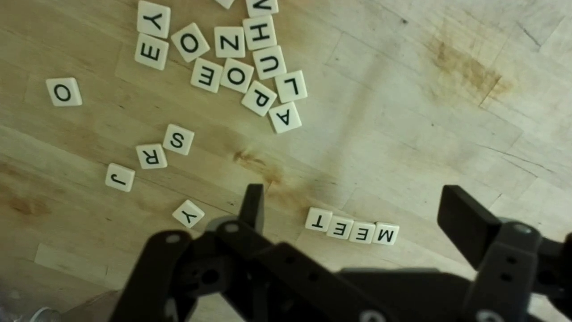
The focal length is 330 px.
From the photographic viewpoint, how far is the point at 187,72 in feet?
0.723

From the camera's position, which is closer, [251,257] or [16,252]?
[251,257]

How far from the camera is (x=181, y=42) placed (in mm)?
209

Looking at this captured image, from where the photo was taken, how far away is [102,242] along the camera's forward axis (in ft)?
0.901

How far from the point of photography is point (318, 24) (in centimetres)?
20.8

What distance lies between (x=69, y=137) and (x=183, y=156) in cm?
8.2

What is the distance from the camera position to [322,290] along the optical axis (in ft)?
0.257

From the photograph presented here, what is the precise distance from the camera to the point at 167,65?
21.9cm

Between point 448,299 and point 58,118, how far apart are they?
26.0 cm

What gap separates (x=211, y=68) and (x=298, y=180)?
10.2 cm

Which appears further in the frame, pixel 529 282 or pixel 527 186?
pixel 527 186

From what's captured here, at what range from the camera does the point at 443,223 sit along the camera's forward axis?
0.157 metres

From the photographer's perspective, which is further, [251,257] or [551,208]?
[551,208]

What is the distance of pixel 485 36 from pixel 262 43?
5.62 inches

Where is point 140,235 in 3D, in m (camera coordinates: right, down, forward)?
(-0.123, 0.060, 0.272)

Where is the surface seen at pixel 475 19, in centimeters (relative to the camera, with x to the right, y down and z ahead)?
(11.8, -9.0, 20.7)

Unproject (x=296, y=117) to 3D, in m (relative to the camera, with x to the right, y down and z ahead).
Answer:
(0.006, -0.032, 0.229)

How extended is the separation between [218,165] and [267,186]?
0.041 m

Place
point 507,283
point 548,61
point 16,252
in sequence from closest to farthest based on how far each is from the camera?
point 507,283
point 548,61
point 16,252

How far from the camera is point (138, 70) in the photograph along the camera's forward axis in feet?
0.720

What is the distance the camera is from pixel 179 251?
101 millimetres

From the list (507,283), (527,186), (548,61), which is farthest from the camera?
(527,186)

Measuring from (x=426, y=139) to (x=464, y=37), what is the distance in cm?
7.1
